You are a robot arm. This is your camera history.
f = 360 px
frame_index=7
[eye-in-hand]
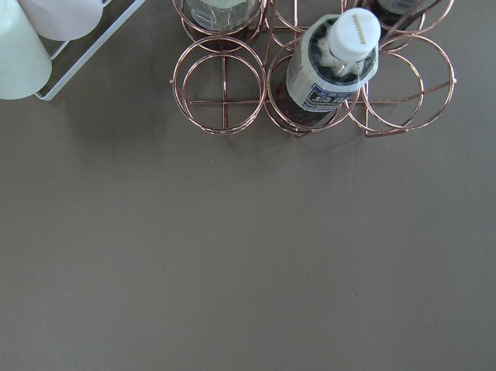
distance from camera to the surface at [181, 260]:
18.3 inches
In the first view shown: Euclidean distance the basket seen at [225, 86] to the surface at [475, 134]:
12.8 inches
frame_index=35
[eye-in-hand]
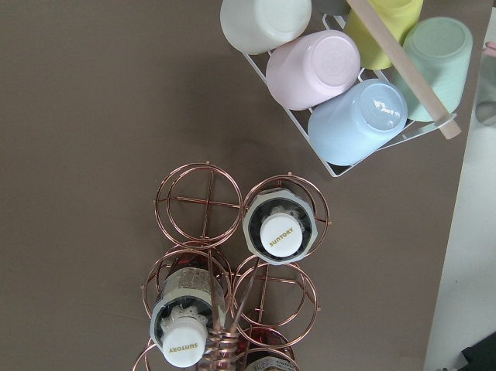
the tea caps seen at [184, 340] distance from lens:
10.0 inches
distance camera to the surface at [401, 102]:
12.8 inches
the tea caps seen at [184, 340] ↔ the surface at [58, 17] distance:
17.5 inches
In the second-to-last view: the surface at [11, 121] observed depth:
17.6 inches
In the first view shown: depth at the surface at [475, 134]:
18.1 inches
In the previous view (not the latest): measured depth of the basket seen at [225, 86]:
17.6 inches
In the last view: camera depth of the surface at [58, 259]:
18.4 inches
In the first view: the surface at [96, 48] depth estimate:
17.2 inches
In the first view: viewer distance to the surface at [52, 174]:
17.8 inches
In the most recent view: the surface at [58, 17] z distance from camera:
18.6 inches
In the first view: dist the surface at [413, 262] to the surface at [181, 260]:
11.9 inches
